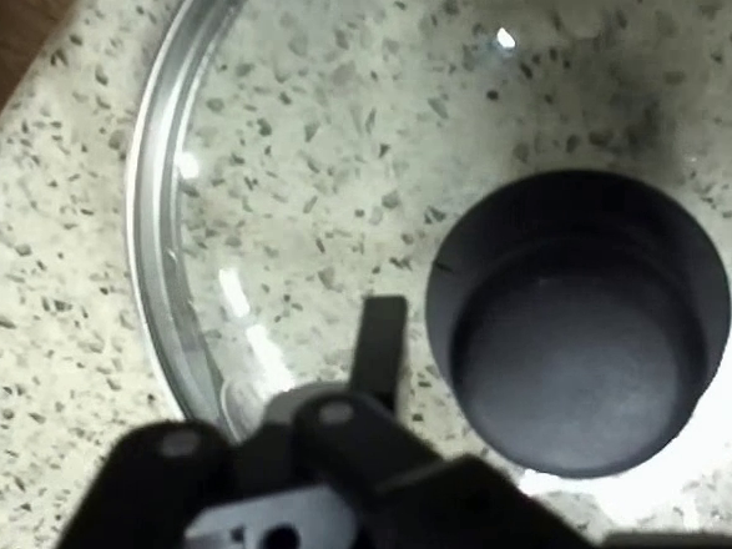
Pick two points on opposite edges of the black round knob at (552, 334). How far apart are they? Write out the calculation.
Real size ≈ 5.3 cm
Opposite edges: (454, 390), (712, 245)
Apparent size = √((712 − 454)² + (390 − 245)²) = 296 px
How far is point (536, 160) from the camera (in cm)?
19.6
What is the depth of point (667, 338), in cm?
14.3
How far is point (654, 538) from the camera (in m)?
0.100
